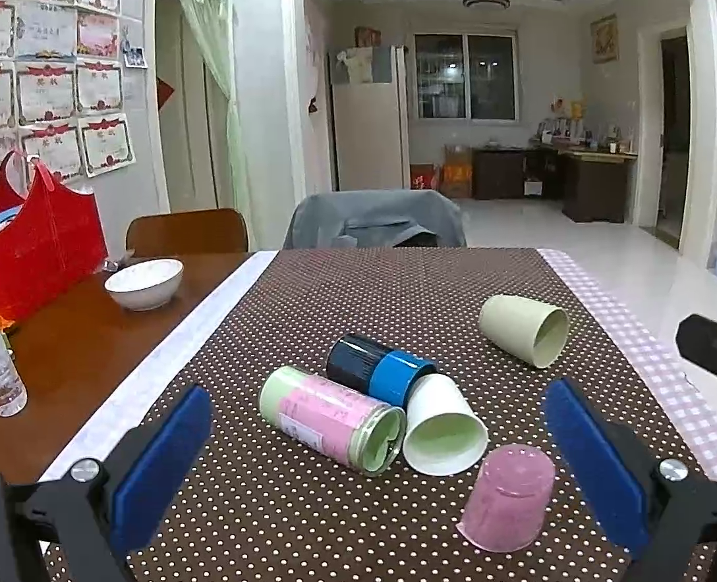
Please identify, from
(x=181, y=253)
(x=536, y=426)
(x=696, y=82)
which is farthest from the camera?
(x=696, y=82)

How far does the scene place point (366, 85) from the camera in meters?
3.570

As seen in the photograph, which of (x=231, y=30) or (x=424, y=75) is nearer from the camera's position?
(x=231, y=30)

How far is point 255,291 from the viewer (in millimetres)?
736

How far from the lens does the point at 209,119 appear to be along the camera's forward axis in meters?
2.235

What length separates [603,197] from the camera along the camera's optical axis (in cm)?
345.3

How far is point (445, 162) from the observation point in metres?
4.830

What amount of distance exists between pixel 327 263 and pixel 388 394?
506mm

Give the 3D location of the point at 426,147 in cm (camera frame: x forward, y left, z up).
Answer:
(485.5, -85.6, 181.9)

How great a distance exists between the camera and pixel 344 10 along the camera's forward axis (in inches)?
154.37

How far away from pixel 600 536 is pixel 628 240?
3.598m

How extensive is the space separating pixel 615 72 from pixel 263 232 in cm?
395.5

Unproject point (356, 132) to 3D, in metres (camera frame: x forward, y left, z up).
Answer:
(3.776, 0.032, 1.561)

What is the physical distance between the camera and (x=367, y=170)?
393.0cm

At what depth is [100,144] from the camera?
1.144m

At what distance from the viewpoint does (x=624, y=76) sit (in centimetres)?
308.8

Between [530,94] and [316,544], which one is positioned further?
[530,94]

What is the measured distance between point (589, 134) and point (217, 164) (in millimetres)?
4265

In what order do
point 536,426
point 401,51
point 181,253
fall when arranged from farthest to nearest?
point 401,51 → point 181,253 → point 536,426

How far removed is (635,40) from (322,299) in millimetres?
4204

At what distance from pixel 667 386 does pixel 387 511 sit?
1.208 feet

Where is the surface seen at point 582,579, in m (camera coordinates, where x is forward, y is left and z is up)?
(0.207, -0.159, -0.216)

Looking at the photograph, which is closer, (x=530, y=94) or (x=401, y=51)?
(x=401, y=51)
